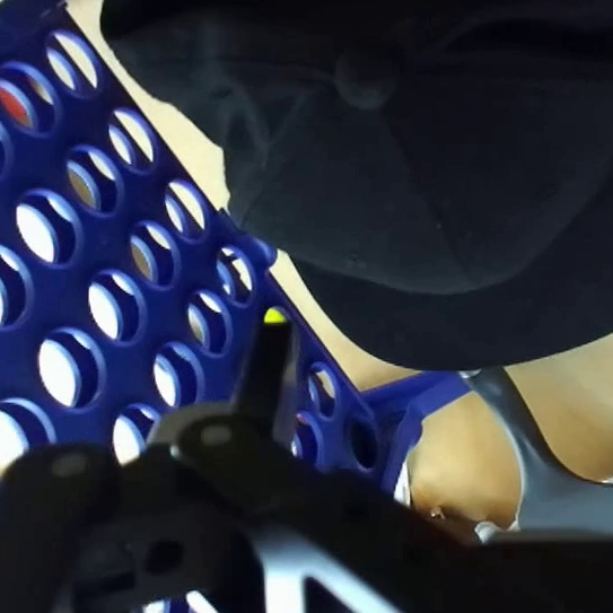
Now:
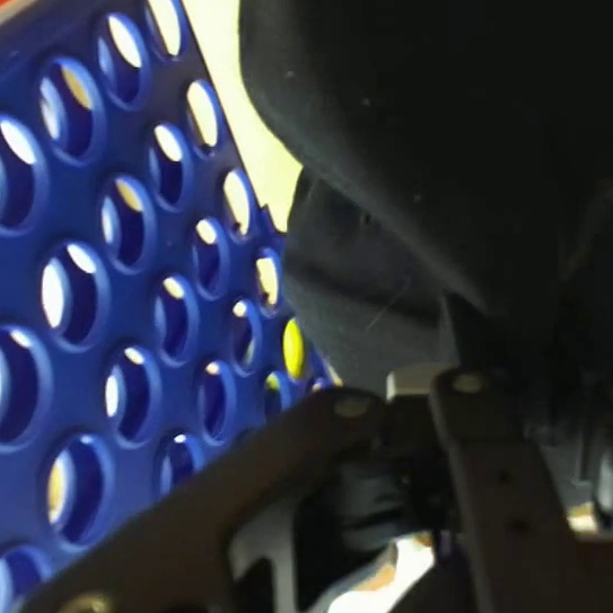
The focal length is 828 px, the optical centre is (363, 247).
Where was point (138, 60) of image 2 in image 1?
[49, 98]
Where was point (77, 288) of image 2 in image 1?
[8, 284]
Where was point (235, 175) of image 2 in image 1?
[179, 186]
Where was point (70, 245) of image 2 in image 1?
out of view
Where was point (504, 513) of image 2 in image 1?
on the gripper
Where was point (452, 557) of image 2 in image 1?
on the gripper
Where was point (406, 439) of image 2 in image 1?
on the gripper
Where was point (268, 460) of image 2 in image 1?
on the gripper
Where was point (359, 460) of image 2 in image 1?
on the gripper
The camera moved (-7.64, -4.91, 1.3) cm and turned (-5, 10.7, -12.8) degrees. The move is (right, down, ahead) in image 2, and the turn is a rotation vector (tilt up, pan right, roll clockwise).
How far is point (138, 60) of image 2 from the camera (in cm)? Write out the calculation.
Same point in image 1: (49, 98)
Lens distortion: small
With the camera's turn undone = (49, 98) rotated by (5, -10.7, 12.8) degrees = (-97, -88)
Parallax in x = -97 - 138 = -235 px
Pixels from centre = -97 - 363 = -460 px
Depth = (focal length × move right - pixels from centre × move ahead) / parallax = (828 × (-7.64) - (-460) × 1.3) / (-235) = (-6325.92 - (-598)) / (-235) = -5727.92 / (-235) = 24.4 cm
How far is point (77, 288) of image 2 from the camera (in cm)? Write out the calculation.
Same point in image 1: (8, 284)
Lens distortion: small
With the camera's turn undone = (8, 284) rotated by (5, -10.7, 12.8) degrees = (-185, 105)
Parallax in x = -185 - 77 = -262 px
Pixels from centre = -185 - 363 = -548 px
Depth = (focal length × move right - pixels from centre × move ahead) / parallax = (828 × (-7.64) - (-548) × 1.3) / (-262) = (-6325.92 - (-712.4)) / (-262) = -5613.52 / (-262) = 21.4 cm
